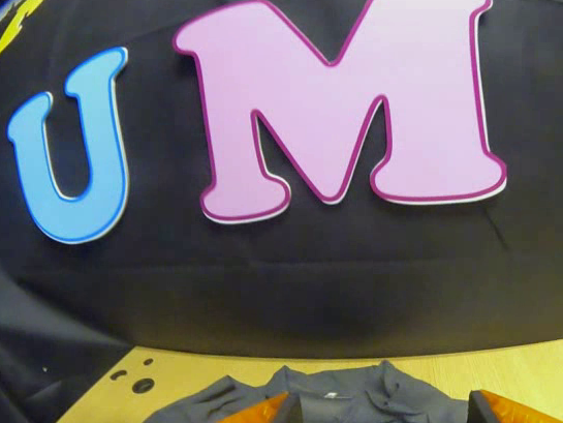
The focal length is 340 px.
Between the spot at pixel (438,25) and the spot at pixel (168,161), the one lying at greater depth is the spot at pixel (168,161).
The photo places the spot at pixel (387,59) at a depth of 29.1 centimeters.
The depth of the spot at pixel (225,258) is 45.4 centimeters.
Measured from the camera, the spot at pixel (364,232) is 38.2 centimeters away.
The distance from the camera to the spot at pixel (458,153) is 30.8 centimeters.
The camera is separated from the spot at pixel (557,250) by 31.6 centimeters.
